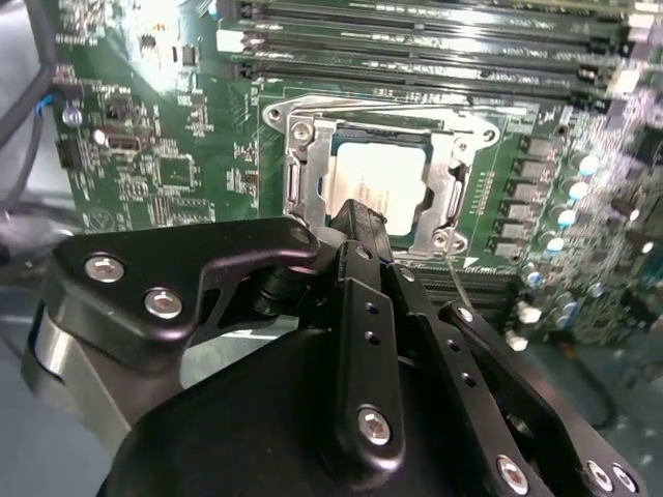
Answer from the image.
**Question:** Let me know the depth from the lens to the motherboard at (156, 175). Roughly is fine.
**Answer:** 192mm.

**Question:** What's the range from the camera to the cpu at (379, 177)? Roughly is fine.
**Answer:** 184mm.

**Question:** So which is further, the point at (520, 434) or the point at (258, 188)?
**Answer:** The point at (258, 188).

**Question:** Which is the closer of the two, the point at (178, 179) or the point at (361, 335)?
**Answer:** The point at (361, 335).

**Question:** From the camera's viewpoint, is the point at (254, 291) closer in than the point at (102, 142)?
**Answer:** Yes.

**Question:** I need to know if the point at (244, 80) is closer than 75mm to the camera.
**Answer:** No.

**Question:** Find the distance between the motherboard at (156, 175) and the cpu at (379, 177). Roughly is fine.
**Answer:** 104mm.

